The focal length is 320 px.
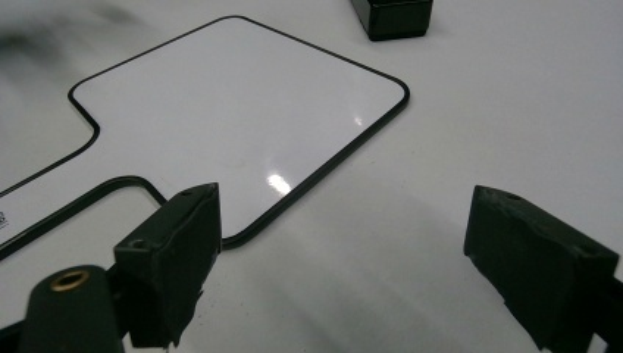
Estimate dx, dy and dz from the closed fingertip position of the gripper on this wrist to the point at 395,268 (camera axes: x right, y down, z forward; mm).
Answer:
(27, 32, 21)

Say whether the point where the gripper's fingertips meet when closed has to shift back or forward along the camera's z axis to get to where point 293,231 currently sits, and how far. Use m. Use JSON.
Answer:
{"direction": "forward", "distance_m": 0.036}

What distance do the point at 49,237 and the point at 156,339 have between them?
0.132 metres

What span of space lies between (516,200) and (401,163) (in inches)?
3.49

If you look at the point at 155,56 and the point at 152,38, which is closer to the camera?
the point at 155,56

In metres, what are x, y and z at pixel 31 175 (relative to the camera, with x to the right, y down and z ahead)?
(-0.162, 0.000, 0.184)

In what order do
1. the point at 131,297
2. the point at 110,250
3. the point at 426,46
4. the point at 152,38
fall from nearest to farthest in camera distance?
the point at 131,297 → the point at 110,250 → the point at 426,46 → the point at 152,38

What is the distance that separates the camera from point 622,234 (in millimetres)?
134

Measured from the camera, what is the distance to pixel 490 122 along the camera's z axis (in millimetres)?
185

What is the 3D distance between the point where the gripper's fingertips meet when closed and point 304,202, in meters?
0.048

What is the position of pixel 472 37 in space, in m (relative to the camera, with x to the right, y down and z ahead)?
(0.126, -0.108, 0.247)

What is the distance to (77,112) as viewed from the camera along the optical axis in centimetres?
22.5

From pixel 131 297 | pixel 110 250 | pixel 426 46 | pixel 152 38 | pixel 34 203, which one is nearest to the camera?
pixel 131 297

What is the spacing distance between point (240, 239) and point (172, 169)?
63 mm

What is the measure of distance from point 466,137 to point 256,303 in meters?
0.140

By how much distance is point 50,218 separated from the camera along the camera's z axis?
161mm

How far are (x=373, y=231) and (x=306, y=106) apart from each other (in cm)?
9.6

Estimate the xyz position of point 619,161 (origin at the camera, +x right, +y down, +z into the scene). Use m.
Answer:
(0.154, -0.008, 0.159)

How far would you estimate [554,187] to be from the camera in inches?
5.98

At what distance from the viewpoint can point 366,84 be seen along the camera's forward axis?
0.701ft

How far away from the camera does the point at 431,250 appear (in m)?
0.137

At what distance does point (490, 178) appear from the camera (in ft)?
0.521

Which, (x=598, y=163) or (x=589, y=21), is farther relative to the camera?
(x=589, y=21)

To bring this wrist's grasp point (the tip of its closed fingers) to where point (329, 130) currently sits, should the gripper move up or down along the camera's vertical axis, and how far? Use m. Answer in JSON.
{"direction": "up", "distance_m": 0.033}

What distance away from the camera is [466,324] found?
11.7cm

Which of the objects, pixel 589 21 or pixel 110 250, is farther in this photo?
pixel 589 21

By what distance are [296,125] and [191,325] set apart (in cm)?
11.8
